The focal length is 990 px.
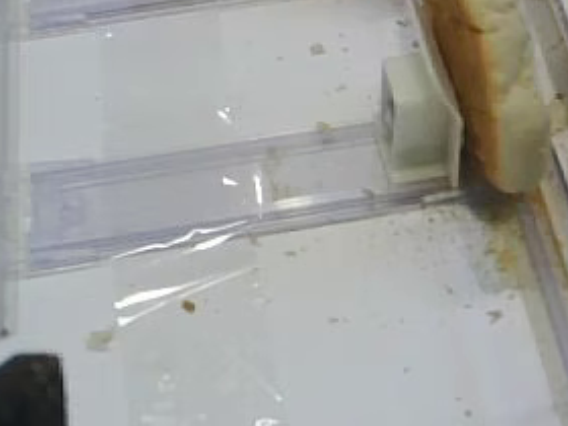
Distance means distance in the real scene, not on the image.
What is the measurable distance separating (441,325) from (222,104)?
0.112 meters

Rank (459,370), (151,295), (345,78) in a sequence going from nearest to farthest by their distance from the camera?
(459,370), (151,295), (345,78)

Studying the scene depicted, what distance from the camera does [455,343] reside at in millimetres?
293

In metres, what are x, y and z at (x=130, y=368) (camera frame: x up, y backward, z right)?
(-0.046, -0.297, -0.045)

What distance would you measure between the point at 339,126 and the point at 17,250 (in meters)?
0.113

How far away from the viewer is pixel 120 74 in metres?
0.358

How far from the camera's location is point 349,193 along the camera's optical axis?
32.3 centimetres

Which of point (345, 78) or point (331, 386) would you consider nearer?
point (331, 386)

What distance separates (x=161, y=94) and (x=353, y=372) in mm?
125

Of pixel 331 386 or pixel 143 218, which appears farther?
pixel 143 218

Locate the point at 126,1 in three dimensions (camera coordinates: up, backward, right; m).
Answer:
(0.080, -0.376, -0.059)

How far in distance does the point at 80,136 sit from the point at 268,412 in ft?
0.395

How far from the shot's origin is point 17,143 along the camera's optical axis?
0.344m

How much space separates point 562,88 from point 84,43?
6.80 inches

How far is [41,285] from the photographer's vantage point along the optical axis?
0.314 meters

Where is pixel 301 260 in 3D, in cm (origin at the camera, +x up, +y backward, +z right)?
(-1.5, -31.2, 0.5)

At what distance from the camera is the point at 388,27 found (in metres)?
0.361

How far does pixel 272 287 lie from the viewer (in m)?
0.307

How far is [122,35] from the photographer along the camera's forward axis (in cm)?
36.7

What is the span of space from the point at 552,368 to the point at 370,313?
0.056 m

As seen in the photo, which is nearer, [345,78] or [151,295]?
[151,295]

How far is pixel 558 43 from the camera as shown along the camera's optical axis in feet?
1.142

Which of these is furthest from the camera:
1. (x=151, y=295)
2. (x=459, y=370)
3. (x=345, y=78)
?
(x=345, y=78)
